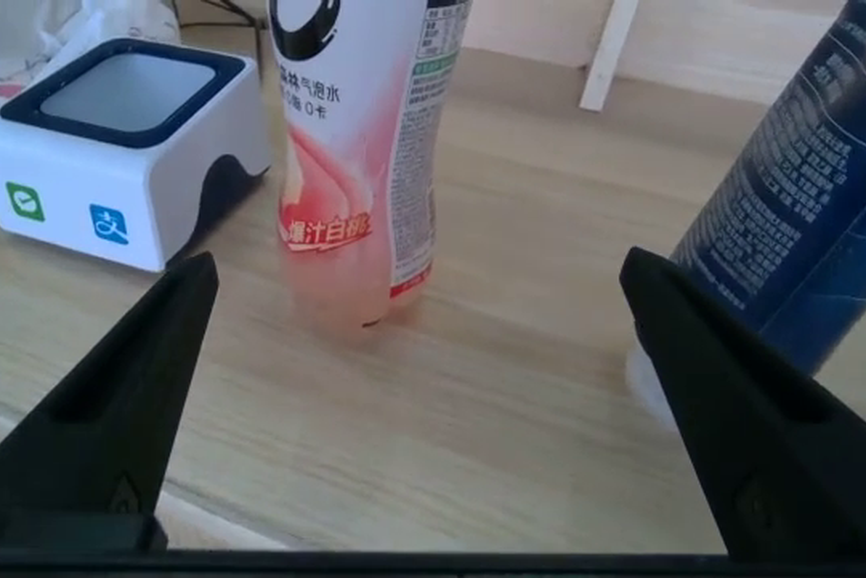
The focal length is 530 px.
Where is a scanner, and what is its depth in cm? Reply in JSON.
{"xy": [114, 153], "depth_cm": 21.8}
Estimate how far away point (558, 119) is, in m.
0.434
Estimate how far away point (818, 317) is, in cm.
14.9
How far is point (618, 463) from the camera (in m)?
0.200
